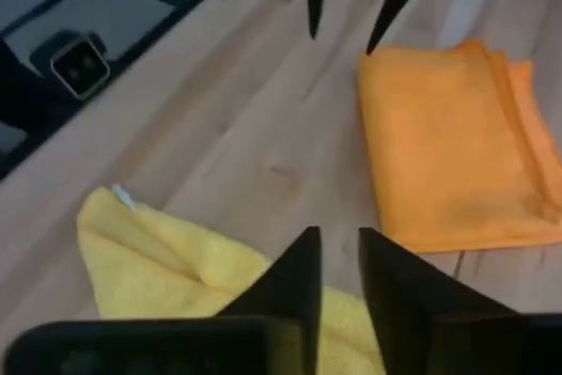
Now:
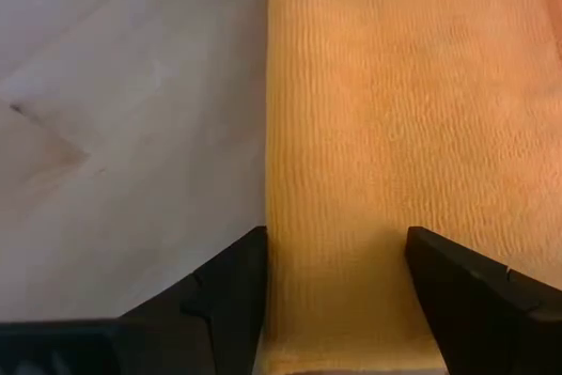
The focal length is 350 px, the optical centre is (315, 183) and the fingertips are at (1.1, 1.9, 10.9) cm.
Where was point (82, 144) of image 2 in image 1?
[302, 180]
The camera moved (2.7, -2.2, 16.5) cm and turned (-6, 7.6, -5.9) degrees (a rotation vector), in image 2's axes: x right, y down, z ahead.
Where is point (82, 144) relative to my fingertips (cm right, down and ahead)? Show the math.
Same point in image 1: (302, 180)
Lens distortion: small
With the camera's turn undone = (302, 180) rotated by (6, -7.6, 5.9) degrees = (257, 139)
Shift in x = 257 - 82 = 175 px
Pixels from centre = 257 - 315 = -58 px
Depth = (focal length * move right - pixels from centre * move ahead) / shift = (350 * 2.7 - (-58) * 16.5) / 175 = (945 - (-957)) / 175 = 1902 / 175 = 10.9 cm
Right of the camera = (x - centre x) * depth / focal length = (82 - 315) * 10.9 / 350 = -7.3 cm
Down from the camera = (y - centre y) * depth / focal length = (144 - 183) * 10.9 / 350 = -1.2 cm
Offset = (right, down, depth) - fingertips = (-7.3, -1.2, 10.9) - (1.1, 1.9, 10.9) = (-8.4, -3.1, 0.0) cm
Between the fingers? no
